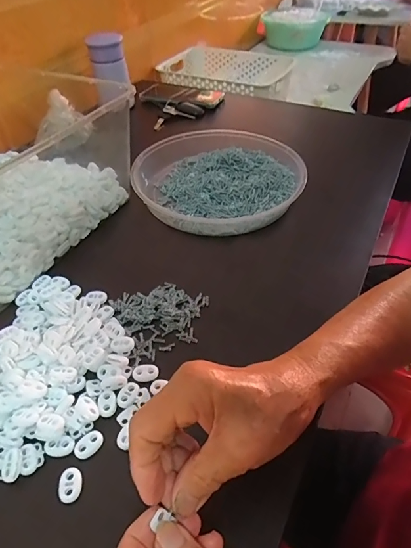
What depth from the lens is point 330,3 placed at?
159.5cm

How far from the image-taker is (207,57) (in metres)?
1.057

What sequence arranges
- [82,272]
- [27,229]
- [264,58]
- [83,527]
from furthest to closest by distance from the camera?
[264,58] → [82,272] → [27,229] → [83,527]

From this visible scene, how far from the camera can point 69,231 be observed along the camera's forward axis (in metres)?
0.446

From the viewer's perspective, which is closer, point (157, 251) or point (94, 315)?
point (94, 315)

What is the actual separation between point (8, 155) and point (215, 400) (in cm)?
57.3

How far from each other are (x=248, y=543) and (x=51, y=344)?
0.388 meters

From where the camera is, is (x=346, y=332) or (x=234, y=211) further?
(x=234, y=211)

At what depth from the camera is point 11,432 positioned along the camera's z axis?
0.964 feet

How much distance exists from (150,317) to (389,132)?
0.536 metres

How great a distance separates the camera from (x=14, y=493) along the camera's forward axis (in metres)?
0.271

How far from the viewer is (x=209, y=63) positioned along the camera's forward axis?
1.058m

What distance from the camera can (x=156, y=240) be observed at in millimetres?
480

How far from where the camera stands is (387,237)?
5.283ft

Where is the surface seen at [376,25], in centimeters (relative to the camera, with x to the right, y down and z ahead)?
(67.8, -98.5, 150.8)

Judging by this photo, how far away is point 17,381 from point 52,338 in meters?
0.044

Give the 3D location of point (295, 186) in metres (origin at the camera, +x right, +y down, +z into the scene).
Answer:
(0.122, -0.118, 0.516)

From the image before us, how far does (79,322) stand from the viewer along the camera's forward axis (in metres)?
0.363

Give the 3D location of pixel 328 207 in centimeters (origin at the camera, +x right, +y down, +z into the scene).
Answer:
(16.0, -8.7, 49.6)

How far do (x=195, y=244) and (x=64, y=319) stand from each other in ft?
0.576

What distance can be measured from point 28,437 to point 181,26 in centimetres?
168.6

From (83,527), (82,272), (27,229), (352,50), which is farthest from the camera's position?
(352,50)
